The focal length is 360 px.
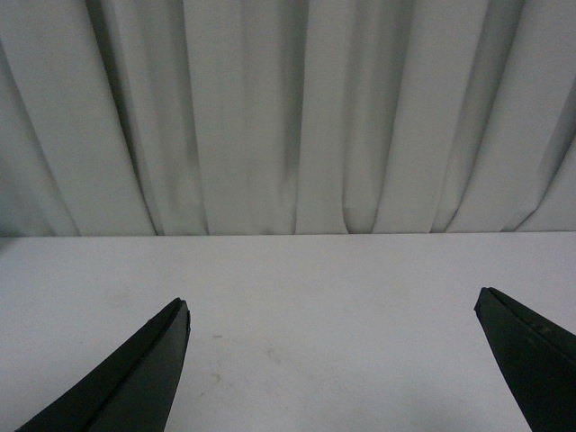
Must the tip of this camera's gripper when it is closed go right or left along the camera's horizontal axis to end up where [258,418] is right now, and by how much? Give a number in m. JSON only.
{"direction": "left", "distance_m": 0.036}

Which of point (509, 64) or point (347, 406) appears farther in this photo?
point (509, 64)

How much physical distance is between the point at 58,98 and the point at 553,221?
78.0 cm

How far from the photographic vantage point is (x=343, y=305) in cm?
47.4

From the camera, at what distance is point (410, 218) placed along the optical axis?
1.937 ft

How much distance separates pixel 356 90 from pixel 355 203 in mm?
184

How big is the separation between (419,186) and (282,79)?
0.26 metres

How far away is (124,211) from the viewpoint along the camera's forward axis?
58.0cm

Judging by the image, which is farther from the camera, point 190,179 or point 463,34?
point 190,179

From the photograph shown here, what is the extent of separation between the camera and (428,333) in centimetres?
43.2

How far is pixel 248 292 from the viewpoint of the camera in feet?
1.63

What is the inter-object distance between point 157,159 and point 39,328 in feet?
0.87

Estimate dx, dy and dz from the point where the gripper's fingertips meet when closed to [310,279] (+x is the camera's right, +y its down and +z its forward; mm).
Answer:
(25, 63, 421)

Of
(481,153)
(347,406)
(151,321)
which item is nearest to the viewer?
(151,321)

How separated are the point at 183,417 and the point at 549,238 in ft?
2.06

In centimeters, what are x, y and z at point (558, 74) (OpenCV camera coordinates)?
(33.2, -18.0, 43.7)

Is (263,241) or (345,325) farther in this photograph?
(263,241)

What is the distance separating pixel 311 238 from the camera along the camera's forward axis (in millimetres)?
612

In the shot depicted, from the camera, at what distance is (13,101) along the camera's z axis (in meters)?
0.47

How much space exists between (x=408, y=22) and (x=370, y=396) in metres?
0.43

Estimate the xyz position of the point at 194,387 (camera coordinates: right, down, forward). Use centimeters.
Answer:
(-9.7, 17.4, 37.0)

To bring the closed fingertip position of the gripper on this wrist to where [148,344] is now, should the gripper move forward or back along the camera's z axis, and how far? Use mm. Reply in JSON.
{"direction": "back", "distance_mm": 22}

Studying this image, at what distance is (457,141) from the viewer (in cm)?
51.0

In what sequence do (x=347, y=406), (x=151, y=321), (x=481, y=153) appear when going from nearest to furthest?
(x=151, y=321) < (x=347, y=406) < (x=481, y=153)

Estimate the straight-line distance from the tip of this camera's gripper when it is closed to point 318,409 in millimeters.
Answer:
298

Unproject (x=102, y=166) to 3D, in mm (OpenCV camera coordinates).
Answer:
(-274, -79, 524)

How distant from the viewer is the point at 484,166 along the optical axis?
524 millimetres
